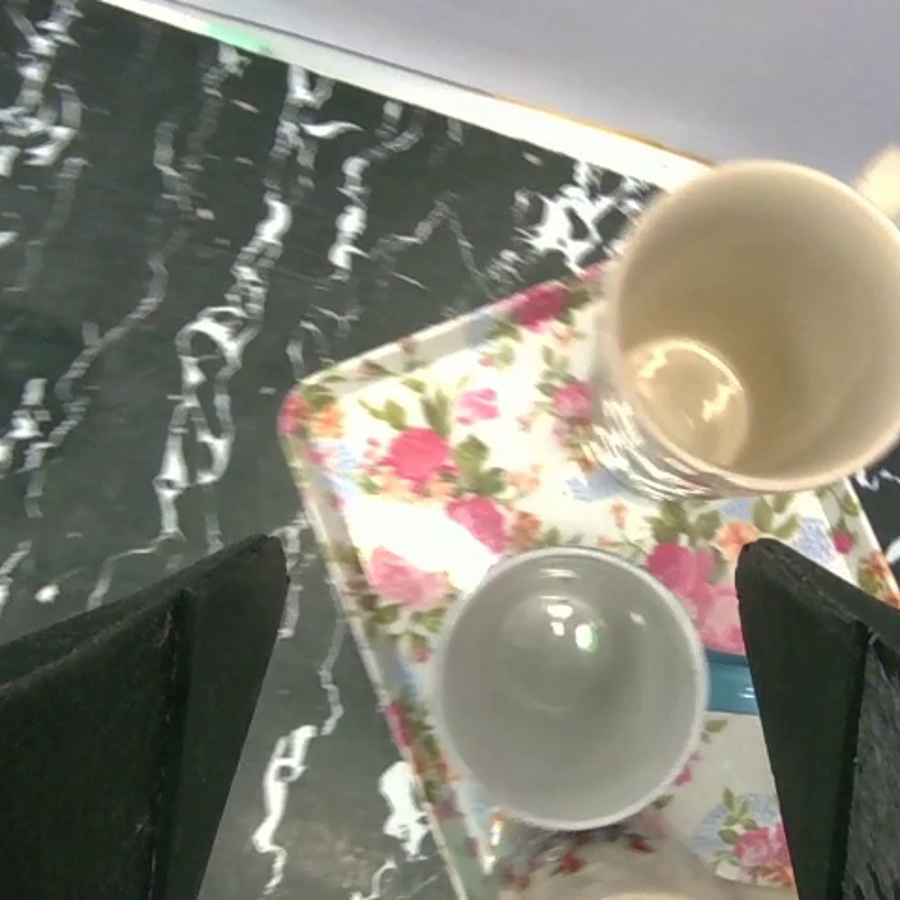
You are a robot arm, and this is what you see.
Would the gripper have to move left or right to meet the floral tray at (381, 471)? left
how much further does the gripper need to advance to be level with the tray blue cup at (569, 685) 6.2 centimeters
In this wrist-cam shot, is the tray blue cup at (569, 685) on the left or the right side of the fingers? right
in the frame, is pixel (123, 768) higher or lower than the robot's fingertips lower
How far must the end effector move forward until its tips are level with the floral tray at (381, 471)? 13.7 centimeters
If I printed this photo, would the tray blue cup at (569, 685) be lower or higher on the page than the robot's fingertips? lower
